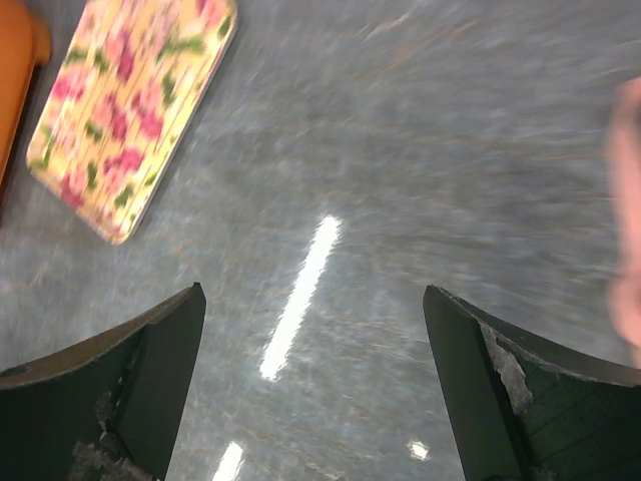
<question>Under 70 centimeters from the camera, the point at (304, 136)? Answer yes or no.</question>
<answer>Yes</answer>
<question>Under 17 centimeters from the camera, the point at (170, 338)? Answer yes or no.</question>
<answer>Yes</answer>
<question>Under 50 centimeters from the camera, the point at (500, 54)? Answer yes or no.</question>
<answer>Yes</answer>
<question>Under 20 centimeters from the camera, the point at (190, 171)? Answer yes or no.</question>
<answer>No</answer>
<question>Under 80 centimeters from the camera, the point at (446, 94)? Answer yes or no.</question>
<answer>Yes</answer>
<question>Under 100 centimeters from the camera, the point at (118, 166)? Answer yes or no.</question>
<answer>Yes</answer>
